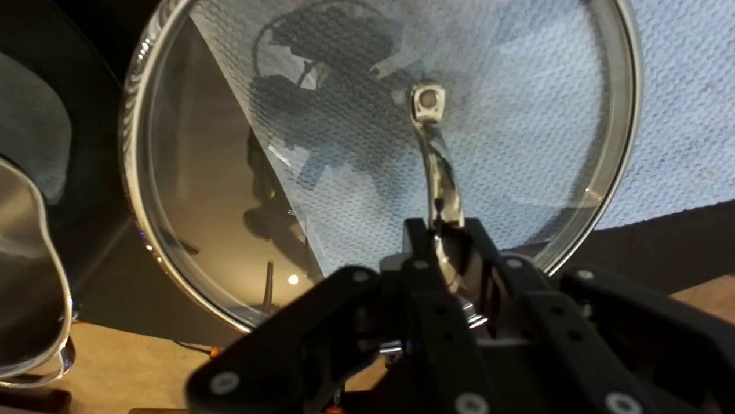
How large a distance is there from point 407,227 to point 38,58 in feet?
0.75

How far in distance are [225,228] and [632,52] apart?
0.845 feet

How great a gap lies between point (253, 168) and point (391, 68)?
10.7 cm

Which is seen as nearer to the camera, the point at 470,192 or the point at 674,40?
the point at 674,40

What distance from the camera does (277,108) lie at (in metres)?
0.25

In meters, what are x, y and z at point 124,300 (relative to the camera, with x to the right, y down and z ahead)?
(-0.216, 0.083, 0.379)

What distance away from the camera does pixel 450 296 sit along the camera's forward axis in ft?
0.34

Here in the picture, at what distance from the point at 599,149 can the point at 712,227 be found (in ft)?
0.36

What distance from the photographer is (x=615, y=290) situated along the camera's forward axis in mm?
114

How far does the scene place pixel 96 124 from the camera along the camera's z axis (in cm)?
26.2

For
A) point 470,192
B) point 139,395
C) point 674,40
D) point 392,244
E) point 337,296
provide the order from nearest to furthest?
point 337,296, point 674,40, point 470,192, point 392,244, point 139,395

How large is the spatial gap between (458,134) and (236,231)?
0.16 m

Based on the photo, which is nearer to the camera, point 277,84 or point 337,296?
point 337,296

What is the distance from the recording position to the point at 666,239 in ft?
0.95

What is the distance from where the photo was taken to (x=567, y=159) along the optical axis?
0.26 meters

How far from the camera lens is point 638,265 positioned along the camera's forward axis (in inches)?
12.03

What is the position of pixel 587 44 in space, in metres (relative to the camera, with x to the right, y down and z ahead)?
(0.112, -0.082, 0.216)

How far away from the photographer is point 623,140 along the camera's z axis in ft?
0.76

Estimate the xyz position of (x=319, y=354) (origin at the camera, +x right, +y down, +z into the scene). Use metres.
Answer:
(-0.011, 0.035, 0.101)

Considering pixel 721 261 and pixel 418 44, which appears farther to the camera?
pixel 721 261

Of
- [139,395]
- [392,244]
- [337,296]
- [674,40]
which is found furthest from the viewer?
[139,395]

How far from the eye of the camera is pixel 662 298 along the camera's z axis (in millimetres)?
110

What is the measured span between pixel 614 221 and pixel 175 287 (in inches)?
13.42
